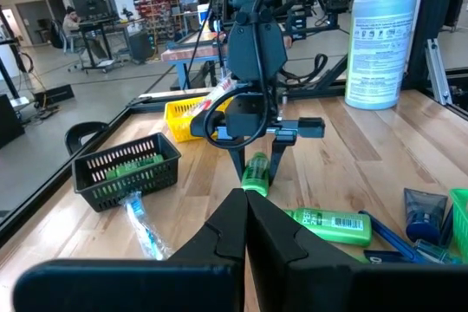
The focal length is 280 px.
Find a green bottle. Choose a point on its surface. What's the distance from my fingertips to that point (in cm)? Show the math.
Where the fingertips would meet: pixel (244, 207), depth ≈ 11.0 cm
Green bottle: pixel (256, 173), depth ≈ 40.7 cm
Ahead = object depth - fingertip depth = 40.7 - 11.0 = 29.7 cm
Right of the fingertips ≈ 4.4 cm
Down from the fingertips ≈ 0.3 cm
Straight-line distance = √(ahead² + right² + down²) = √(29.7² + 4.4² + 0.3²) = 30.0 cm
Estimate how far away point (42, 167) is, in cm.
247.8
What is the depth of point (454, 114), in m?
0.531
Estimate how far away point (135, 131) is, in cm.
67.4
